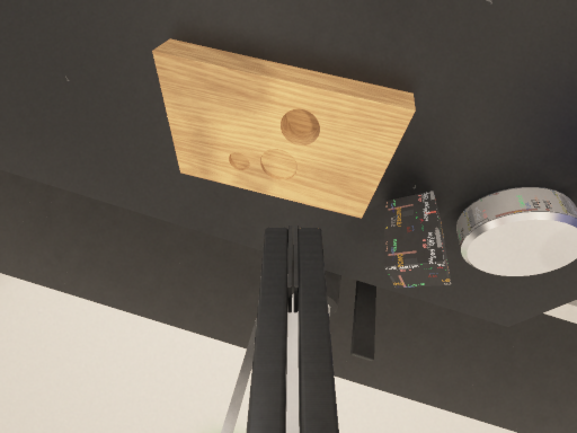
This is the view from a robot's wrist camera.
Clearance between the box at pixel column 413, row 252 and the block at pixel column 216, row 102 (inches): 0.8
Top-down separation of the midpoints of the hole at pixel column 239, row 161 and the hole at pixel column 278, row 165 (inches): 1.4
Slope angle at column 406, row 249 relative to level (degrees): 90
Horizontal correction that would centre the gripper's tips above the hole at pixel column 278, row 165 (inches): 2.3
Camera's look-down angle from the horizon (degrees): 40
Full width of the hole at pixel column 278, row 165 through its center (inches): 1.3
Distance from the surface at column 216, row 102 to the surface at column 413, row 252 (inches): 7.3
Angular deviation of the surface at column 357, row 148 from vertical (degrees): 90
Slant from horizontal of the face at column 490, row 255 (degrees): 0
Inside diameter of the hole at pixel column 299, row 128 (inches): 1.2
